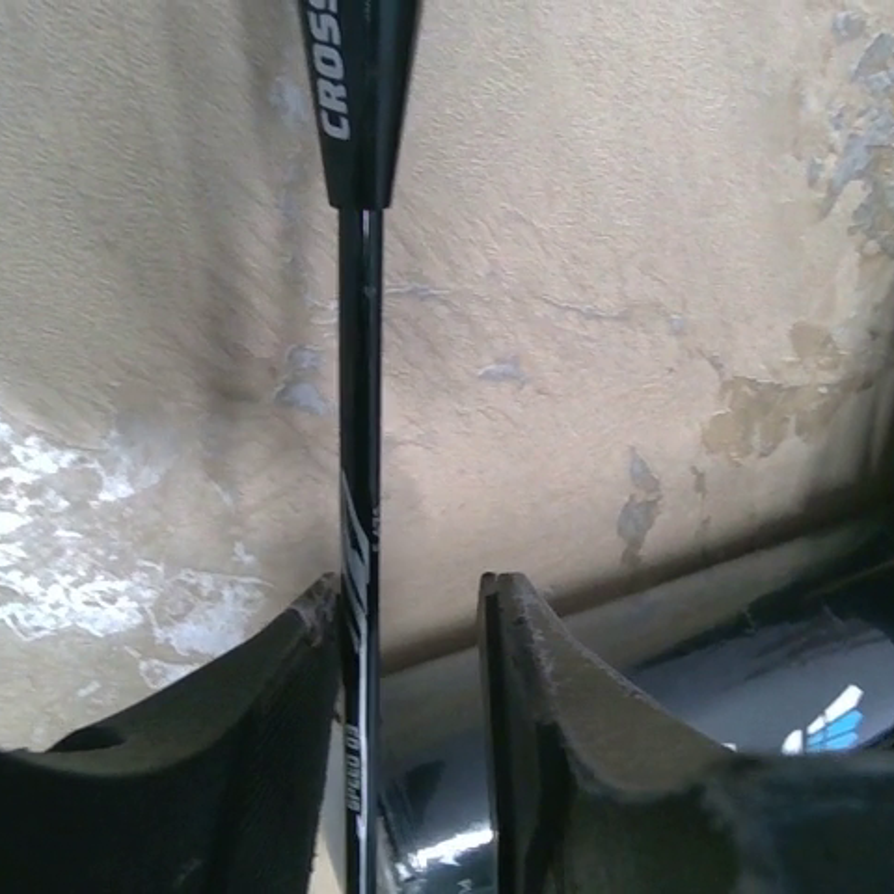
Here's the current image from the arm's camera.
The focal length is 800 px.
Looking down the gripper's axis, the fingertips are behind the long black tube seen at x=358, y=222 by 19 millimeters.
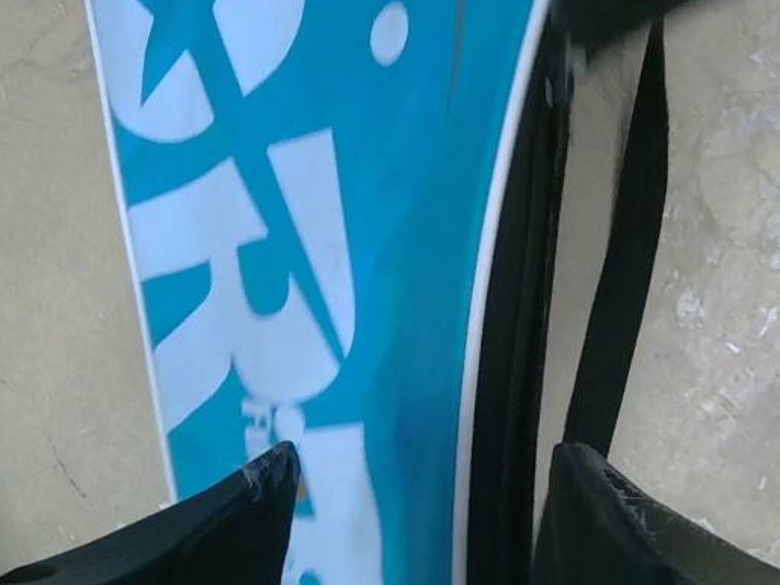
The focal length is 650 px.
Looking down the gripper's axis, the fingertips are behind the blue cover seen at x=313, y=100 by 99 millimeters.
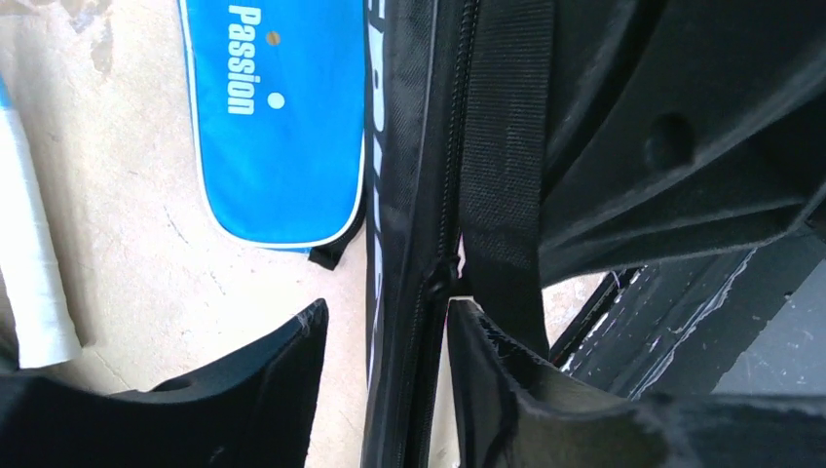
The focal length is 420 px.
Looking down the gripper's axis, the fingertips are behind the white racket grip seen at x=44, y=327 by 54 millimeters.
